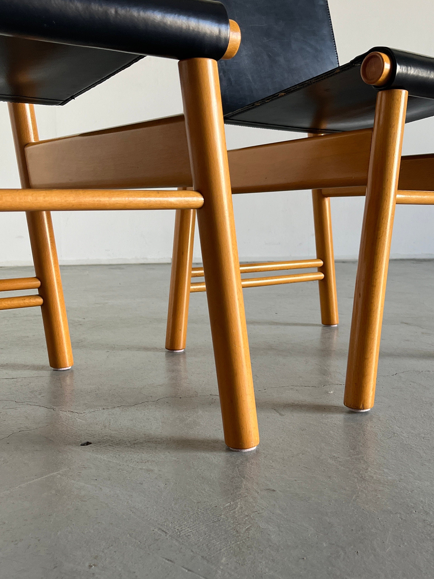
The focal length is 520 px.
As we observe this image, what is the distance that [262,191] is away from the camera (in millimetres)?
934

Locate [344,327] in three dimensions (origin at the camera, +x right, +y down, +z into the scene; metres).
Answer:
(0.33, 0.10, 1.35)

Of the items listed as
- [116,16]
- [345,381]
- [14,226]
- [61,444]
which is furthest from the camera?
[14,226]

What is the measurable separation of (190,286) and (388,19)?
116 inches

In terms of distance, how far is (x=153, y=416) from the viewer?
0.73m

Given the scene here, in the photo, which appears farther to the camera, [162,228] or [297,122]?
[162,228]

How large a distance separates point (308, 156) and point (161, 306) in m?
0.96

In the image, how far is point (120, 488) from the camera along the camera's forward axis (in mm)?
524

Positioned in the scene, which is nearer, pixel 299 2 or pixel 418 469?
pixel 418 469

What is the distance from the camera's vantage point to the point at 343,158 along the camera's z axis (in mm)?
790

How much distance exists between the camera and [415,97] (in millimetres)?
896

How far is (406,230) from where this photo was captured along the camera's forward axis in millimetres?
3416

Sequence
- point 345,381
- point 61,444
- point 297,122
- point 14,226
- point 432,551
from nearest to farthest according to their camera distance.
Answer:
point 432,551 → point 61,444 → point 345,381 → point 297,122 → point 14,226

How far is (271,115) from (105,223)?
2262mm

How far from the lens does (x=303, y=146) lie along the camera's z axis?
829mm

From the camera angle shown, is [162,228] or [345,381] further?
[162,228]

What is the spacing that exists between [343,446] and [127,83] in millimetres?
2942

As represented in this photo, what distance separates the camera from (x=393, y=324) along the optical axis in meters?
1.35

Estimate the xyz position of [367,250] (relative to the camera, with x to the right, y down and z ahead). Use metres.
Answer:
(0.21, -0.05, 0.73)

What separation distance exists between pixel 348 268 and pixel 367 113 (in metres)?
1.90

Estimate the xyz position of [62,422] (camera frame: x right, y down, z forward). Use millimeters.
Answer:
(-208, 180, 706)

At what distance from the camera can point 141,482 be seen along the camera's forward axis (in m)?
0.53

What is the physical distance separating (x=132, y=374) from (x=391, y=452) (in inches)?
19.0
